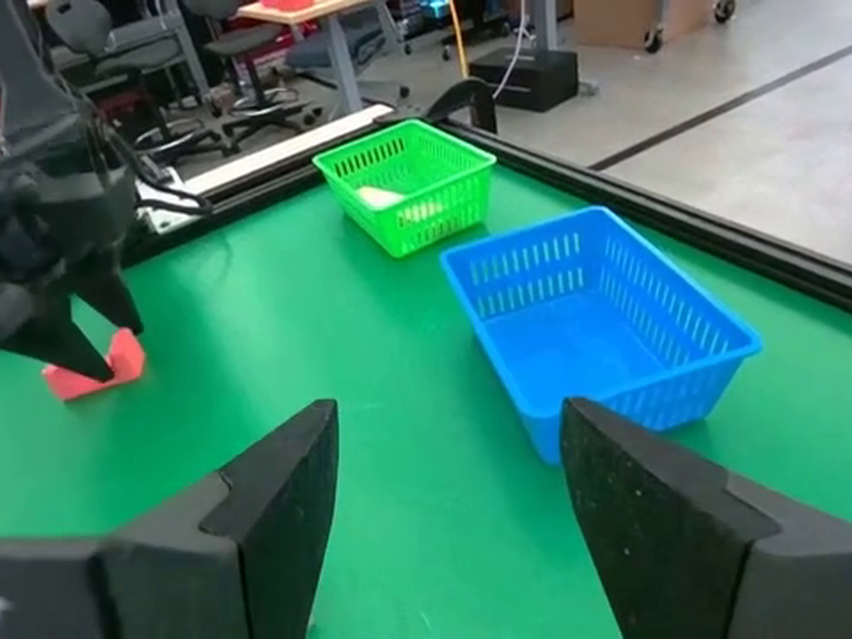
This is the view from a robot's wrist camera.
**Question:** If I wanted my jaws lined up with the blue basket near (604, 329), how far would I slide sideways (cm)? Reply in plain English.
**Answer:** The off-center distance of the blue basket from the gripper centerline is 12.2 cm to the right.

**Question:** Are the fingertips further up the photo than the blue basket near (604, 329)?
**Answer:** No.

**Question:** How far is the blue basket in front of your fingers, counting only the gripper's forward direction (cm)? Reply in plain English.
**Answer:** In the gripper's forward direction, the gap from the tips to the blue basket measures 23.6 cm.

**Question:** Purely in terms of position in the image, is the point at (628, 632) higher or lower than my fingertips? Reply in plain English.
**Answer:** The point at (628, 632) is lower in the image.

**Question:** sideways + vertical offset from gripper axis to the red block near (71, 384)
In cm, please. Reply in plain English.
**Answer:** The in-plane displacement from the gripper axis to the red block near (71, 384) amounts to 24.1 cm to the left and 13.1 cm down.

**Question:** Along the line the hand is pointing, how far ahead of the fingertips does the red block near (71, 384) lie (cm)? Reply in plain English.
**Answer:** The gripper's remaining advance to be level with the red block near (71, 384) is 27.4 cm.

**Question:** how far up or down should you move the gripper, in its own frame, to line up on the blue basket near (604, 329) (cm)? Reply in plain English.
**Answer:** The TCP, moving up or down in the gripper's frame to center on the blue basket near (604, 329), needs to go 7.3 cm down.

